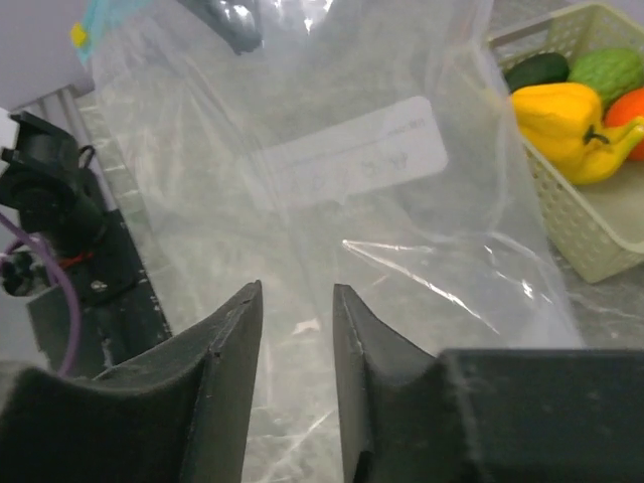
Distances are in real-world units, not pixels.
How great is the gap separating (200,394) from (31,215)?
0.430 metres

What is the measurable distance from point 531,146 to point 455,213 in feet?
0.339

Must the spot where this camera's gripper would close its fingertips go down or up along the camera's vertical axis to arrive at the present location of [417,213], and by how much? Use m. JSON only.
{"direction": "up", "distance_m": 0.048}

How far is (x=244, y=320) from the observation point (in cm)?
10.7

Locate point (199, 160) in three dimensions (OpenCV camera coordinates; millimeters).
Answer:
(-157, -104, 557)

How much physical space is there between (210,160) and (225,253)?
0.143 m

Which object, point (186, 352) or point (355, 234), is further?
point (355, 234)

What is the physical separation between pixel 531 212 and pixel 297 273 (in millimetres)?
251

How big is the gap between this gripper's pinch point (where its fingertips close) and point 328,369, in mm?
272

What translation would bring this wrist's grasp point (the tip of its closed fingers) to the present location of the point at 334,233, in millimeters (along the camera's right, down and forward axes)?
(22, -26, 329)

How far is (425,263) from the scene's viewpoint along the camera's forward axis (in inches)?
17.66

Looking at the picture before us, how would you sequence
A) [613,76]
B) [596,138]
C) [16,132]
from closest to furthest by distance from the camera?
[16,132]
[596,138]
[613,76]

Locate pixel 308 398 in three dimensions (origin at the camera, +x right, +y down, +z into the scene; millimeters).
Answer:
(-12, 141, 391)

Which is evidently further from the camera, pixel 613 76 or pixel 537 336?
pixel 613 76

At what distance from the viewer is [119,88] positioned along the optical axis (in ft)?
2.133

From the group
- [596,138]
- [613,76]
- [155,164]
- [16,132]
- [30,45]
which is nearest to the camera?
[16,132]

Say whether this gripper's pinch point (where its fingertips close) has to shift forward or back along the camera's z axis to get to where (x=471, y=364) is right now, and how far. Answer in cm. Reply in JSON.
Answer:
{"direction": "back", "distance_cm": 11.5}

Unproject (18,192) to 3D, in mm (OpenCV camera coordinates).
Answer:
(-270, -43, 380)

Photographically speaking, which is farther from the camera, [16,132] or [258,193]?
[258,193]

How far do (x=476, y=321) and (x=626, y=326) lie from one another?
0.131m

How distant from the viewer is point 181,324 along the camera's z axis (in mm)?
441

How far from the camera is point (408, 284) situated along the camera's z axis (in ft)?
1.439

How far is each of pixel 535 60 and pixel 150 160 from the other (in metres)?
0.490

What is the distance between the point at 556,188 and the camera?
1.305 ft

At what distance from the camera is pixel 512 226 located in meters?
0.459

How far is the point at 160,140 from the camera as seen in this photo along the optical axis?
1.915ft

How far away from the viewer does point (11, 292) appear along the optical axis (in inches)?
18.47
